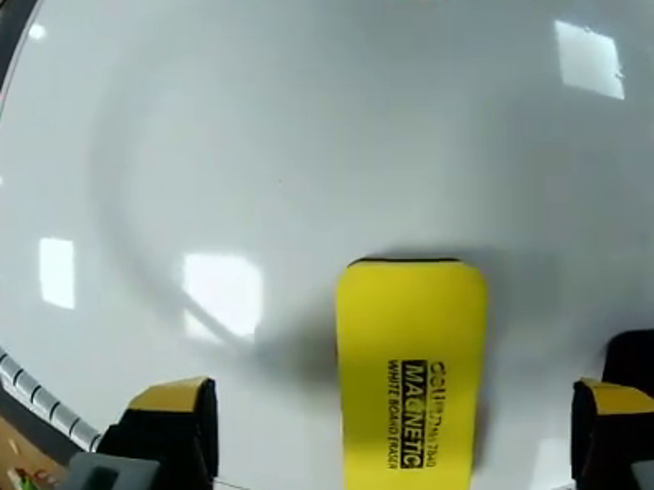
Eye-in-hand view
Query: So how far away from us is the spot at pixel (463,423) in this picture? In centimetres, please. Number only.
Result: 10.4
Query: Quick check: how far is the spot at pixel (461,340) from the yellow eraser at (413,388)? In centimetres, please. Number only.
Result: 2.3
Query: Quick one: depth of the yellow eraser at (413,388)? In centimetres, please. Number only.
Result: 10.6
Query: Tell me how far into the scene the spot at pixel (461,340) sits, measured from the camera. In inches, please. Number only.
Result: 4.1
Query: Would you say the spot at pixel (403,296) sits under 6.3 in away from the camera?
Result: yes
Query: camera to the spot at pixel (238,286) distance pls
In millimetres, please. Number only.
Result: 145
